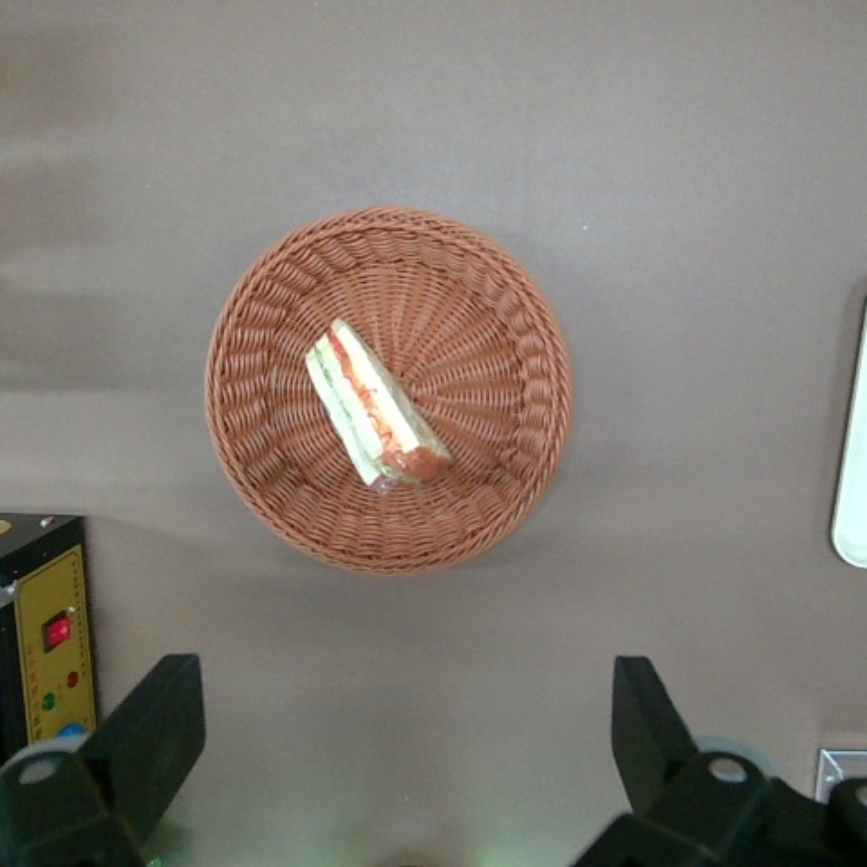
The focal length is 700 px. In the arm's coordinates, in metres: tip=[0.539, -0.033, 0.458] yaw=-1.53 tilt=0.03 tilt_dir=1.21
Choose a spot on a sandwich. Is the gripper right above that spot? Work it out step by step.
Sandwich: pixel (394, 450)
Spot straight below the gripper: (461, 424)
Gap right in the image ≈ -0.044 m
Gap up in the image ≈ -0.004 m
Image right, in the arm's axes = (cos(yaw), sin(yaw)) = (cos(-1.53), sin(-1.53)) = (0.041, -0.999)
Image up, in the arm's axes = (-sin(yaw), cos(yaw)) = (0.999, 0.041)
Move = gap right * image right + gap up * image up = -0.044 * (0.041, -0.999) + (-0.004) * (0.999, 0.041) = (-0.006, 0.044) m
New position = tip + move = (0.539, -0.033) + (-0.006, 0.044) = (0.533, 0.011) m
Distance to move = sqrt((-0.006)^2 + 0.044^2) = 0.044 m
Lined up (within 0.02 m)? 0.044 >= 0.02, so no
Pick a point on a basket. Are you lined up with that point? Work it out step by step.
Basket: pixel (454, 316)
Spot straight below the gripper: (461, 424)
Gap right in the image ≈ -0.005 m
Gap up in the image ≈ 0.090 m
Image right, in the arm's axes = (cos(yaw), sin(yaw)) = (cos(-1.53), sin(-1.53)) = (0.041, -0.999)
Image up, in the arm's axes = (-sin(yaw), cos(yaw)) = (0.999, 0.041)
Move = gap right * image right + gap up * image up = -0.005 * (0.041, -0.999) + 0.090 * (0.999, 0.041) = (0.090, 0.009) m
New position = tip + move = (0.539, -0.033) + (0.090, 0.009) = (0.629, -0.024) m
Distance to move = sqrt(0.090^2 + 0.009^2) = 0.090 m
Lined up (within 0.02 m)? 0.090 >= 0.02, so no
